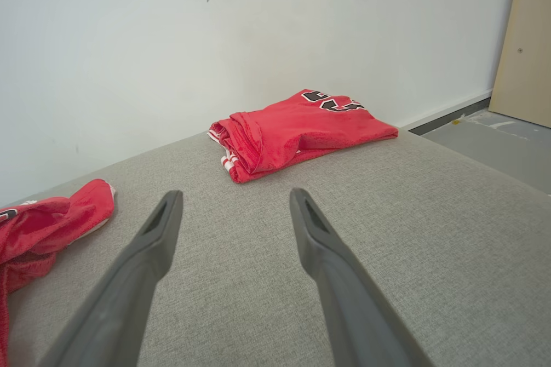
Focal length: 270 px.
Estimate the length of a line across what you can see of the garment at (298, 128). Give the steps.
Physical span ≈ 19.5 cm
Endpoints: (225, 150), (365, 109)
Span in the image = √((365 - 225)² + (150 - 109)²) = 146 px
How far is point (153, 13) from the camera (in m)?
0.531
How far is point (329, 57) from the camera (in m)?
0.681
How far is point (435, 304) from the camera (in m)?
0.165
